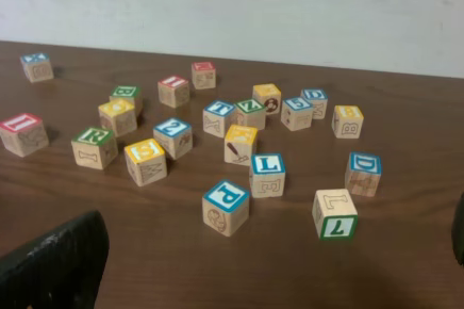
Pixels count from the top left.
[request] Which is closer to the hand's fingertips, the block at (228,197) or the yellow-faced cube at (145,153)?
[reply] The block.
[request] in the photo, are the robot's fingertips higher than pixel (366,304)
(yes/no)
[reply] Yes.
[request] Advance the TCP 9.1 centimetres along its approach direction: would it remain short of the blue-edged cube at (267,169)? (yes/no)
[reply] Yes.
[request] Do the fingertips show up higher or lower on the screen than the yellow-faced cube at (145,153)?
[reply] Lower.
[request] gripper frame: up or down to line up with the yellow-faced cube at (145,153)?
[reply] Down.
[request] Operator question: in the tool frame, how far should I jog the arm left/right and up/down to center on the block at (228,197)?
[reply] Left by 4.2 centimetres; down by 10.9 centimetres.
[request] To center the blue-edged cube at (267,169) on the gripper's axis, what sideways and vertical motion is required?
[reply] Left by 1.1 centimetres; down by 10.8 centimetres.
